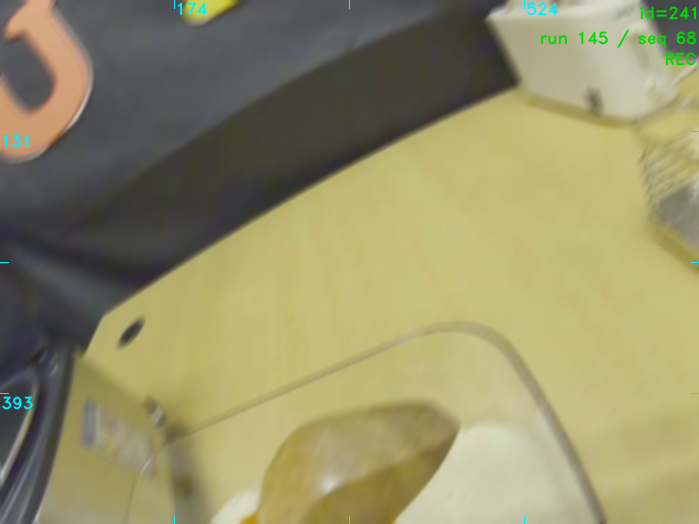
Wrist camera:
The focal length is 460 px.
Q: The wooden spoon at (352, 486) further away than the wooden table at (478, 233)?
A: No.
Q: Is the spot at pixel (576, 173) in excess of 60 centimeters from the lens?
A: No.
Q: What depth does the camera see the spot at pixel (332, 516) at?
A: 8.2 centimeters.
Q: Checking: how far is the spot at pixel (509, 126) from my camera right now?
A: 62.1 centimeters.
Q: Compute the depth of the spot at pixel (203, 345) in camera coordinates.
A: 51.7 centimeters.
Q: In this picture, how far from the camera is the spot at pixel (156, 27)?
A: 56.6 centimeters.
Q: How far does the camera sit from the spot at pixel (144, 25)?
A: 56.3 centimeters.
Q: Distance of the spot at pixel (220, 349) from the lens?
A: 49.3 centimeters.
